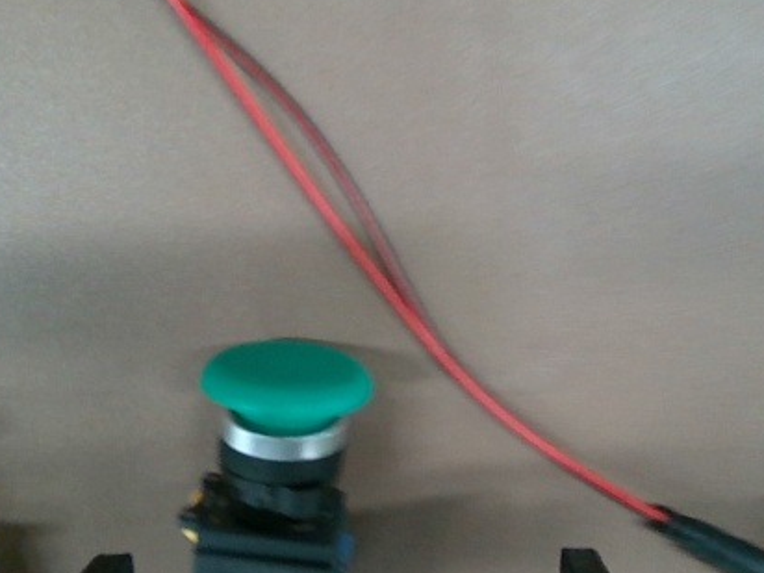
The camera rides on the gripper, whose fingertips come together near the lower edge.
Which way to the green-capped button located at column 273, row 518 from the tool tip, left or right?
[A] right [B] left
B
